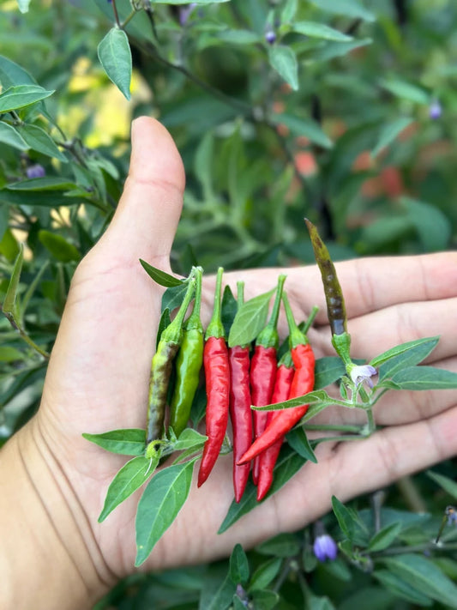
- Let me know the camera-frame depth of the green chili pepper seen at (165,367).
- The z-distance from the camera to the green chili pepper seen at (165,367) is 30.9 cm.
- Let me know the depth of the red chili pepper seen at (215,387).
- The z-distance from the camera to the red chili pepper seen at (215,387) is 31.4 cm.
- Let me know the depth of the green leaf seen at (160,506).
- The z-distance from the camera to the green leaf seen at (160,506) is 28.1 cm.
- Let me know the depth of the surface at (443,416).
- The z-distance from the camera to the surface at (443,416) is 35.7 cm.
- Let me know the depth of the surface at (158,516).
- The z-distance from the camera to the surface at (158,516) is 27.8 cm.
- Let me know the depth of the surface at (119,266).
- The z-distance from the camera to the surface at (119,266) is 31.7 cm.
